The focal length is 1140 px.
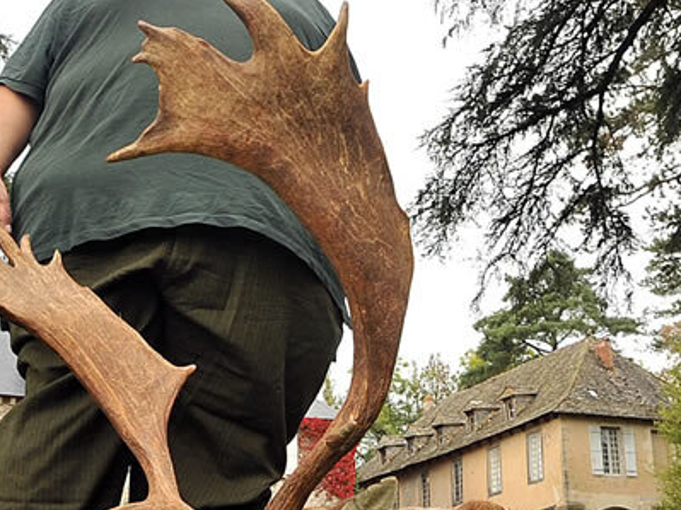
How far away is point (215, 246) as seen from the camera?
10.5ft

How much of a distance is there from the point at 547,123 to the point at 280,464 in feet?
21.5

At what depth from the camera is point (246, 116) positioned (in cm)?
250

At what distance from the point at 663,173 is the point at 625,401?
3043 centimetres

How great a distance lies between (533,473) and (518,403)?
8.07 ft

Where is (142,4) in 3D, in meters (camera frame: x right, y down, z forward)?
(-0.62, -0.78, 3.53)

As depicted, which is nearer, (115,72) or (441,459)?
(115,72)

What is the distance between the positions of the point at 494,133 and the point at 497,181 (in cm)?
42

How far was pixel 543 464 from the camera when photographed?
37797 millimetres

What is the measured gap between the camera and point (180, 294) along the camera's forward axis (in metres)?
3.21

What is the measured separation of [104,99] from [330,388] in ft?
158

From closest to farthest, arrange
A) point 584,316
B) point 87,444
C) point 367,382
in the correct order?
point 367,382 → point 87,444 → point 584,316

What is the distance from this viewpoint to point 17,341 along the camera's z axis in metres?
3.36

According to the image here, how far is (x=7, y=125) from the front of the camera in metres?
3.62

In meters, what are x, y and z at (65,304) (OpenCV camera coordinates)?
(-0.70, 0.13, 2.90)

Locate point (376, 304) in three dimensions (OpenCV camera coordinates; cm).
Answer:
(8, 11, 249)

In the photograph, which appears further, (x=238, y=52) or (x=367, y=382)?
(x=238, y=52)

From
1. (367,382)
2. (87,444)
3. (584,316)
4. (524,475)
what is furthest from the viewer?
(584,316)

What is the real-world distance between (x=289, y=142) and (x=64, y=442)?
1.18 m

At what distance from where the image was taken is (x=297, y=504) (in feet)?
7.70

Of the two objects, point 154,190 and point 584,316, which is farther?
point 584,316

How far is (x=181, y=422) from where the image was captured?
3240 mm

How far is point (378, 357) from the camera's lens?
97.5 inches
